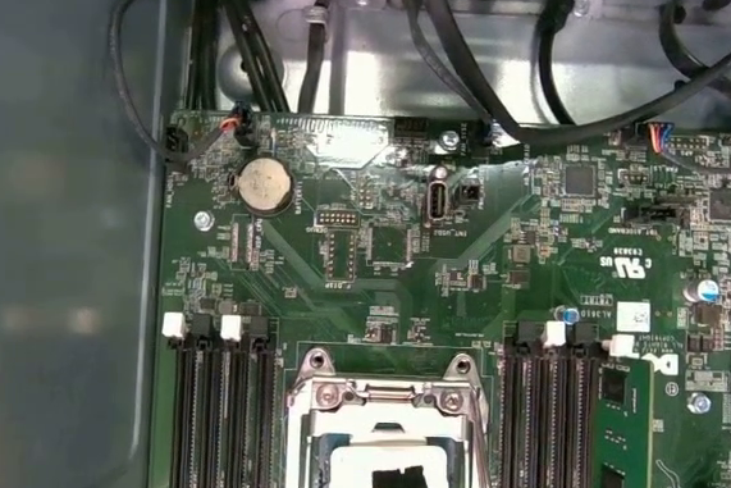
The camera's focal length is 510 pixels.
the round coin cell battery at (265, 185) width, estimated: 2 cm.
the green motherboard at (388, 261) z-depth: 20 cm.
